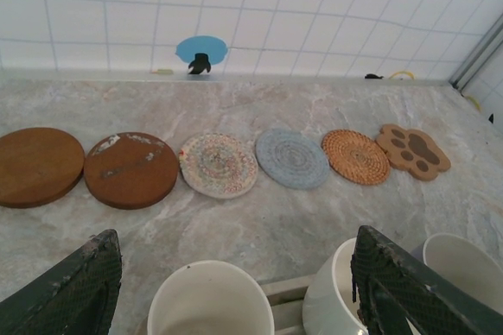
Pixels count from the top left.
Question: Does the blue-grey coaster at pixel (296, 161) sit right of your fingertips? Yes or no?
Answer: Yes.

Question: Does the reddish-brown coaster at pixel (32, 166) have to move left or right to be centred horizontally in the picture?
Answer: Right.

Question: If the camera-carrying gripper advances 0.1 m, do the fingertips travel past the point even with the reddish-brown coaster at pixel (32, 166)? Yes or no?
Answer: No.

